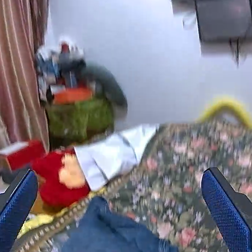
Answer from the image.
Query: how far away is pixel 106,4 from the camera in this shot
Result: 174.8 centimetres
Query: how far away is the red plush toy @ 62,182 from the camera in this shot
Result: 75.8 centimetres
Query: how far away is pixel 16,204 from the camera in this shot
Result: 8.6 centimetres
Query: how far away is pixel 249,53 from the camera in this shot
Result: 131.2 centimetres
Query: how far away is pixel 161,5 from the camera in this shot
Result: 151.4 centimetres
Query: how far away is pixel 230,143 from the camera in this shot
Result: 80.9 centimetres
